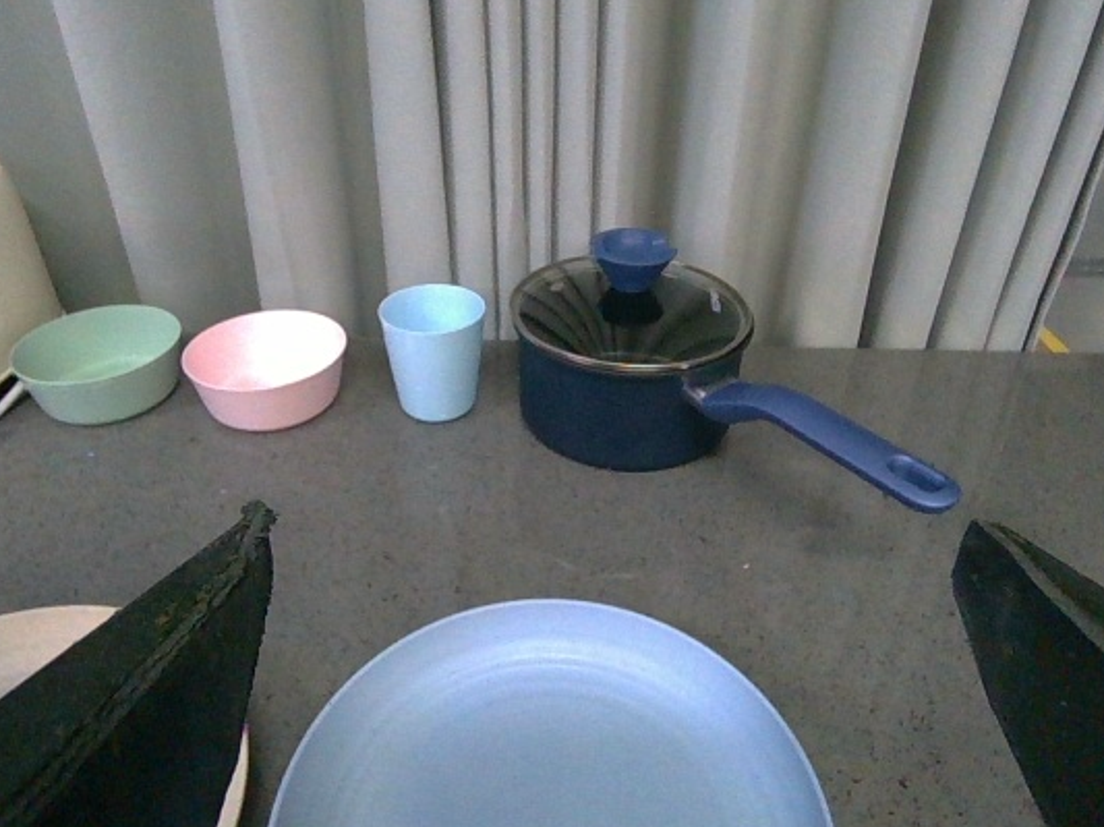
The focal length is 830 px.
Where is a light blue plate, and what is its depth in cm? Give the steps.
Pixel: (547, 732)
Edge pixels: (313, 722), (786, 722)
Apparent size = 786 − 313 = 473 px
Actual size ≈ 20.8 cm
Distance from the camera = focal length × actual size ÷ apparent size = 830 × 20.8 ÷ 473 = 36.5 cm
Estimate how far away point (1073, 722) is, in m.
0.081
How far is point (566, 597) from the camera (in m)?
0.461
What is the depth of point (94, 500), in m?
0.527
